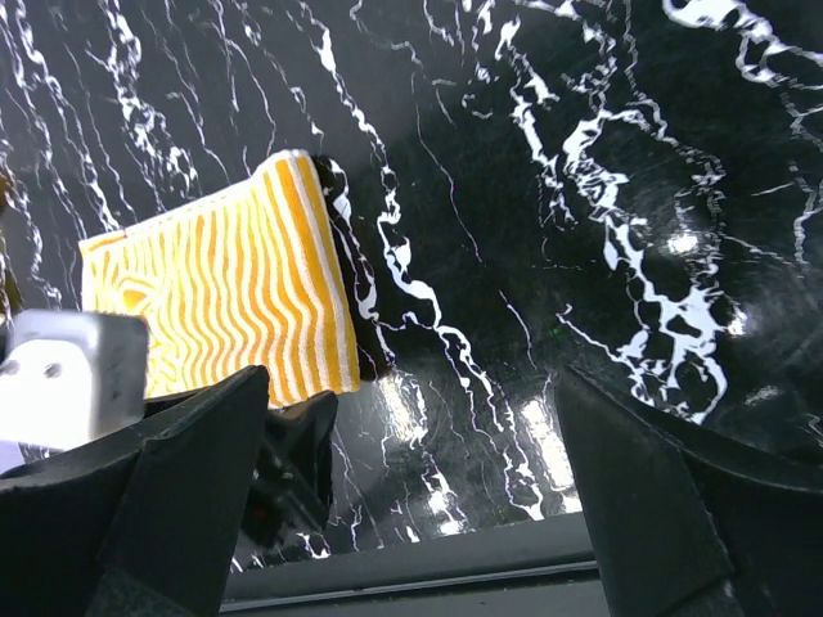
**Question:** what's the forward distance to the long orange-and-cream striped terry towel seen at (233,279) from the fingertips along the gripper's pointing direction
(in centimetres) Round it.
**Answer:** The approach-axis offset between the TCP and the long orange-and-cream striped terry towel is 20 cm.

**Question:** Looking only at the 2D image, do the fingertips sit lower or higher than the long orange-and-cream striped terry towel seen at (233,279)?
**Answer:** In the 2D image, the fingertips appear lower than the long orange-and-cream striped terry towel seen at (233,279).

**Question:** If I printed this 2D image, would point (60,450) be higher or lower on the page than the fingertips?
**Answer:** In the 2D image, point (60,450) appears lower than the fingertips.

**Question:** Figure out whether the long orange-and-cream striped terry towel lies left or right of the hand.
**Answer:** Measured against the claw, the long orange-and-cream striped terry towel lies left.

